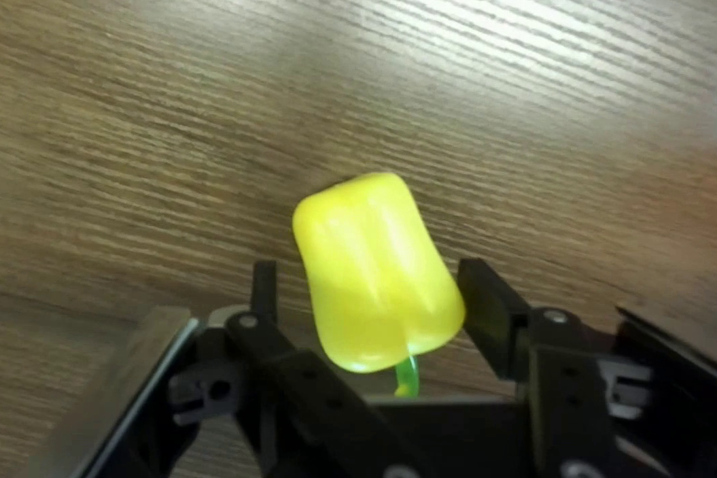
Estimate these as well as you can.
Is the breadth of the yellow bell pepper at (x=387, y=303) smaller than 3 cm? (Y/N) N
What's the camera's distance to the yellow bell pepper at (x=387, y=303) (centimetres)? about 15.2 cm
